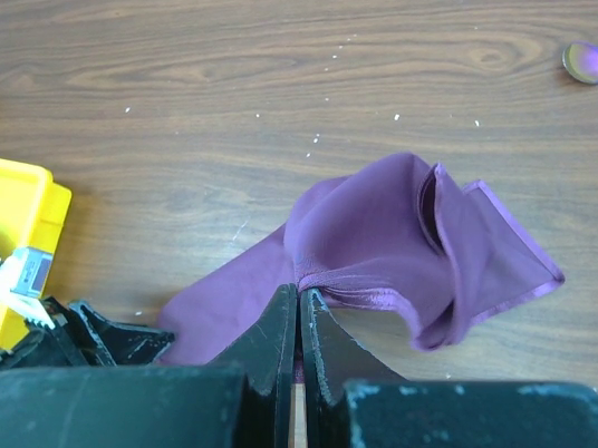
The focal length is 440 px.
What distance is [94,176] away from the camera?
0.59m

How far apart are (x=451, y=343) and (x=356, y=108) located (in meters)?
0.28

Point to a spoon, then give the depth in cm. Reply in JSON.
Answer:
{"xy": [591, 65], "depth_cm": 44.4}

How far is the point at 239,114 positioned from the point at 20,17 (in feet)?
1.39

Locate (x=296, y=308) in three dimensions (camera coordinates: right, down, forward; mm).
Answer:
(-1, 23, 119)

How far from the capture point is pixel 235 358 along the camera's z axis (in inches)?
3.30

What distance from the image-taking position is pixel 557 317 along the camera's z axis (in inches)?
16.29

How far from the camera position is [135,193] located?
0.57 m

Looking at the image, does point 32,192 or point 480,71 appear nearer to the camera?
point 480,71

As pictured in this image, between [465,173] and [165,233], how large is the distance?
35.7cm

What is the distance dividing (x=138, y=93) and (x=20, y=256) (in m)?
0.30

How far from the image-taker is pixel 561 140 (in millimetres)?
445

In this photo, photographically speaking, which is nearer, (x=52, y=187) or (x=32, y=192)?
(x=52, y=187)

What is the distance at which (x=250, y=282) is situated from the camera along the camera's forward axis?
48.1 centimetres

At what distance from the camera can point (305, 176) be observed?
51.1cm

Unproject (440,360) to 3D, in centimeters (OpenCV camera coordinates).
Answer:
(14.2, 13.7, 43.3)

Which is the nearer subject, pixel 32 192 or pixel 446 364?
pixel 446 364

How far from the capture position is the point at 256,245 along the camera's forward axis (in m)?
0.50
